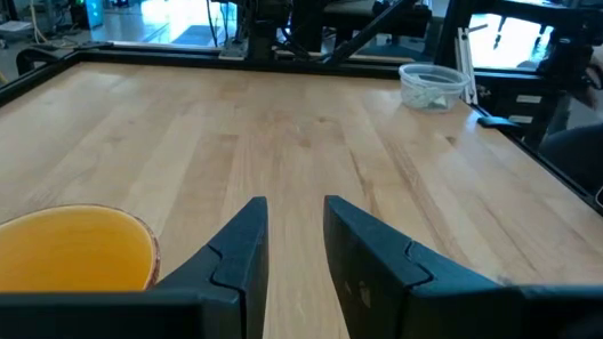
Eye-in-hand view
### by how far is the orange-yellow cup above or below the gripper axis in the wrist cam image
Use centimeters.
5.3 down

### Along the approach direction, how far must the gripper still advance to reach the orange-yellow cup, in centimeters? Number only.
5.2

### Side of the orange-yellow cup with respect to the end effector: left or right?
left

